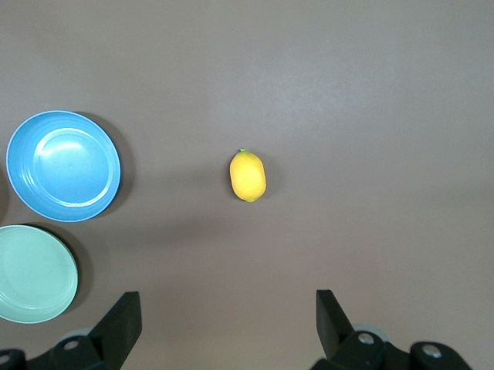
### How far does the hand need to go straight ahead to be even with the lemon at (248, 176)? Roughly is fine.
34 centimeters

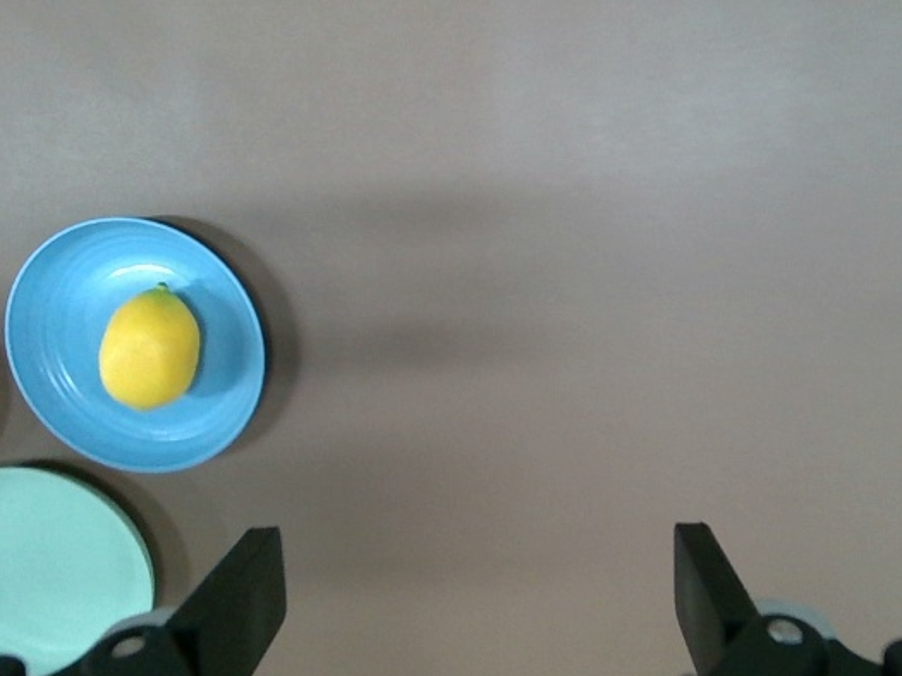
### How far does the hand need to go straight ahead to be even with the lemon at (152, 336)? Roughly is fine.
31 centimeters

